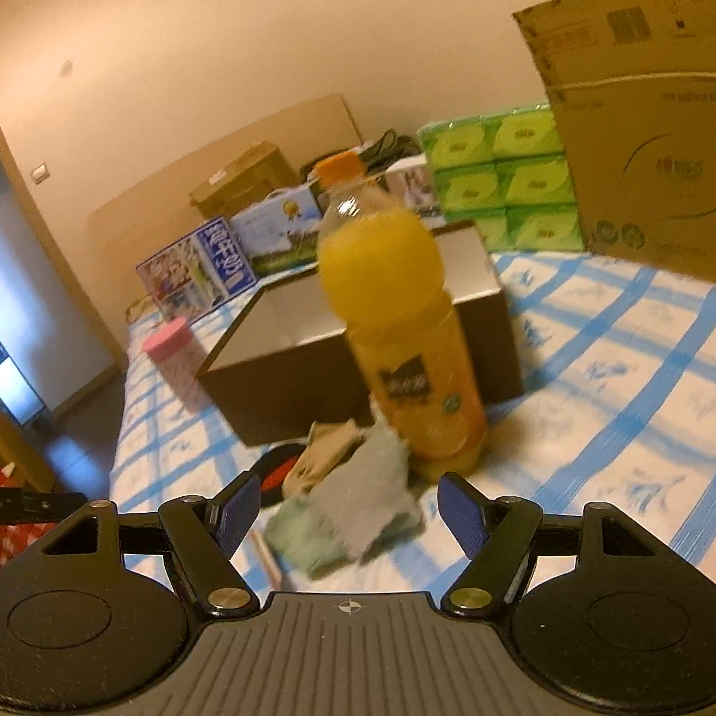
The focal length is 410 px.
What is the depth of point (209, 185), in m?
1.53
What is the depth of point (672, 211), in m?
0.38
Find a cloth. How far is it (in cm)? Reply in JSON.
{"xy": [654, 406], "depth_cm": 30.2}
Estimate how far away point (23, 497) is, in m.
0.19
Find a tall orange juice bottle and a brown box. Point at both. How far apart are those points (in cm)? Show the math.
Tall orange juice bottle: pixel (382, 274), depth ≈ 25.9 cm
Brown box: pixel (281, 371), depth ≈ 42.0 cm
Difference across the image ≈ 10.9 cm
Depth difference = 42.0 − 25.9 = 16.1 cm
Total distance = √(difference across the image² + depth difference²) = √(10.9² + 16.1²) = 19.4 cm
